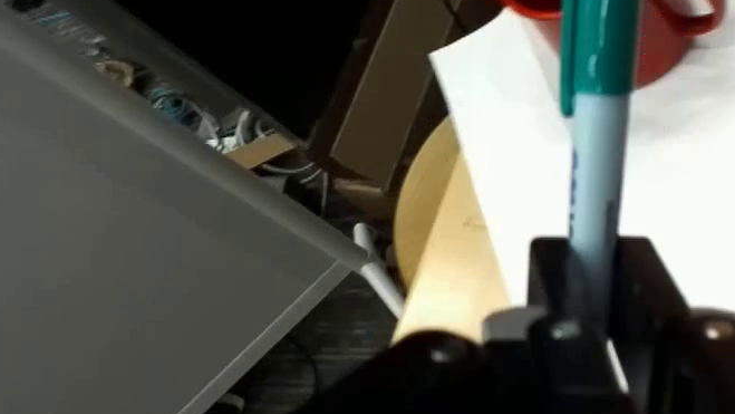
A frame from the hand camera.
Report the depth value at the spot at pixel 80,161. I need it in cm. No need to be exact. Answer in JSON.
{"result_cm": 124}
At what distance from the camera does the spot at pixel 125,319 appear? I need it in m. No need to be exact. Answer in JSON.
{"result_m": 1.46}
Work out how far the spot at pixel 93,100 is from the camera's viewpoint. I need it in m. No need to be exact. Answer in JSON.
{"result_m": 1.20}
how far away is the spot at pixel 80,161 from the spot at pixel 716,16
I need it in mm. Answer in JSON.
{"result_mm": 1027}
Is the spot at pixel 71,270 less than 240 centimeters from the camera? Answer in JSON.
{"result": true}
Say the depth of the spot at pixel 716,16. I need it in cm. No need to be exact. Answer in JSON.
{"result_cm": 40}
